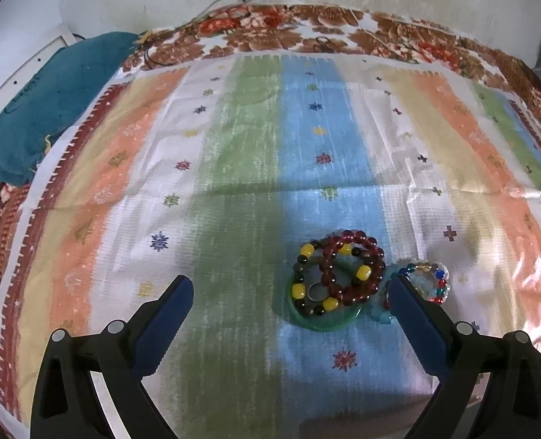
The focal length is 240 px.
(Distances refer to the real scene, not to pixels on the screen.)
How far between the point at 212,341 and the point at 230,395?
52 mm

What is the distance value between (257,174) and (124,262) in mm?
188

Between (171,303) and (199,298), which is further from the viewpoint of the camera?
(199,298)

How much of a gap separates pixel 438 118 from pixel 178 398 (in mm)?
540

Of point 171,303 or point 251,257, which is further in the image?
point 251,257

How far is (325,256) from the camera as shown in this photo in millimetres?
214

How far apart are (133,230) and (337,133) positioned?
295mm

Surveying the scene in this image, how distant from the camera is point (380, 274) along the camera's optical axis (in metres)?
0.203

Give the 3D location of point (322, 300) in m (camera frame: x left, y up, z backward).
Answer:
(-0.046, -0.073, -0.204)

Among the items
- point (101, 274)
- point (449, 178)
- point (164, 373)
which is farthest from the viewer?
point (449, 178)

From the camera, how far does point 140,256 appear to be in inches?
9.24

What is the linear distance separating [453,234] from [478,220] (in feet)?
0.178

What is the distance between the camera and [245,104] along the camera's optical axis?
0.357 m

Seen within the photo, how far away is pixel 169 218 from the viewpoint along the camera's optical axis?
10.19 inches

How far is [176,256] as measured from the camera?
23.5 cm

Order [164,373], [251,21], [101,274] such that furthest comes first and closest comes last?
[251,21] → [101,274] → [164,373]

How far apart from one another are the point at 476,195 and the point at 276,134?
29.5 cm

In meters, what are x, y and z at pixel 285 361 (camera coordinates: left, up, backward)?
(-0.010, -0.120, -0.179)

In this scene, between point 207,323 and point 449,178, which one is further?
point 449,178

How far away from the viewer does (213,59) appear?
0.472 m

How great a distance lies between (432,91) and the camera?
1.249 feet

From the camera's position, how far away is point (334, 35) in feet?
1.626

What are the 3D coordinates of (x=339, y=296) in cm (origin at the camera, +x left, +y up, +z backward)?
(-5.8, -6.7, -19.2)
